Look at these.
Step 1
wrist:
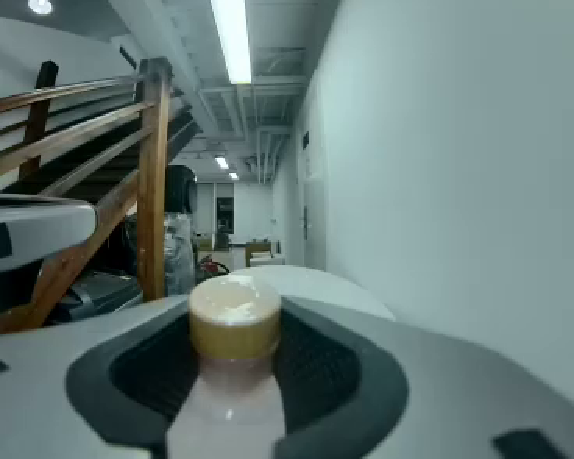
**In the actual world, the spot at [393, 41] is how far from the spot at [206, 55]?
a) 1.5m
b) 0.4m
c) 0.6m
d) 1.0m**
a

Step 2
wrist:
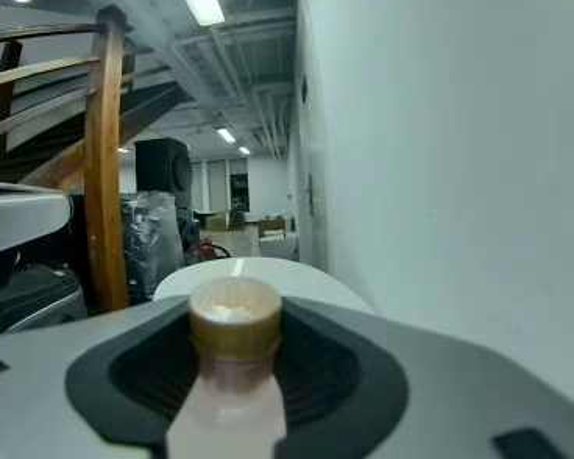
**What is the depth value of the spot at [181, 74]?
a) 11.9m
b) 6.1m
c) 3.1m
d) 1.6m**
d

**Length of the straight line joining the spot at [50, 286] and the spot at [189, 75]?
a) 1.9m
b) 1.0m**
a

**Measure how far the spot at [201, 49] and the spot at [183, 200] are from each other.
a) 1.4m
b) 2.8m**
a

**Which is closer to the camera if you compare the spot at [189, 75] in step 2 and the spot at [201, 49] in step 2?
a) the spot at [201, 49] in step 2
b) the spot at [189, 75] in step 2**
a

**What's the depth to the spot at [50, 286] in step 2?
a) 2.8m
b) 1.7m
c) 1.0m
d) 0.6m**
d

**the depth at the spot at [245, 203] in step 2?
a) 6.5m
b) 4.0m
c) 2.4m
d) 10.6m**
b

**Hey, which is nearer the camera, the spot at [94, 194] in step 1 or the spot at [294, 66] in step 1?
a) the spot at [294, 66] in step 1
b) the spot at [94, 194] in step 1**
b

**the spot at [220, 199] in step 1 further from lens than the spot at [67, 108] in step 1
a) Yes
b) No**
a

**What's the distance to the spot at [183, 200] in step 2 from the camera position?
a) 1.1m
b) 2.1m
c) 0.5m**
b

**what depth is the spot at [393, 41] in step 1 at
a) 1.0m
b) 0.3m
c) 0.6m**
c

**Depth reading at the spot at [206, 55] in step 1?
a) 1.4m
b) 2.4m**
a

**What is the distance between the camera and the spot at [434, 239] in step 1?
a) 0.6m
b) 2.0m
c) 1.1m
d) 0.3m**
a

